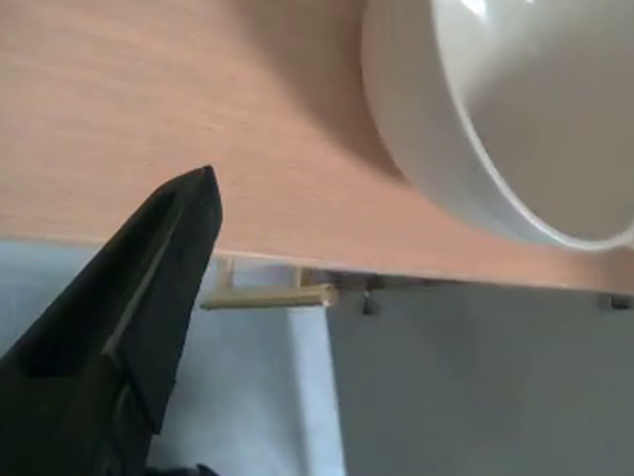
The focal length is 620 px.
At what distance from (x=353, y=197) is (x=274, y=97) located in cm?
4.9

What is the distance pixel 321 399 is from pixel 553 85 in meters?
0.919

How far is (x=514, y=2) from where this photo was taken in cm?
25.9

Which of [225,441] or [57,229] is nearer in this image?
[57,229]

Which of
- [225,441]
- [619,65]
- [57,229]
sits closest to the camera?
[57,229]

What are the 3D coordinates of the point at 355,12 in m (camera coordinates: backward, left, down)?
(-0.243, -0.016, -0.090)

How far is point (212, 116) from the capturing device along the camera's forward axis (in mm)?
208

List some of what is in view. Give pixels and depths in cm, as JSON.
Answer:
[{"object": "deep bowl", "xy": [531, 74], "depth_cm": 26.7}]

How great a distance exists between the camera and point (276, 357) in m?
1.051

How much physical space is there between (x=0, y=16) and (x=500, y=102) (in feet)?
0.625

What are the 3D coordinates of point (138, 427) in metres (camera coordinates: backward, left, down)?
(-0.097, 0.026, 0.028)

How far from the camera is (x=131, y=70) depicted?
193 mm

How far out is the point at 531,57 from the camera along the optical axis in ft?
0.872

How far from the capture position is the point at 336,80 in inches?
9.34

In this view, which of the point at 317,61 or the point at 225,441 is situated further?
the point at 225,441

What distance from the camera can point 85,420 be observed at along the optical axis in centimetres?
8.1

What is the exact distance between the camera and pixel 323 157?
0.233 metres

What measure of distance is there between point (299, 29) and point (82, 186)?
9.6 centimetres
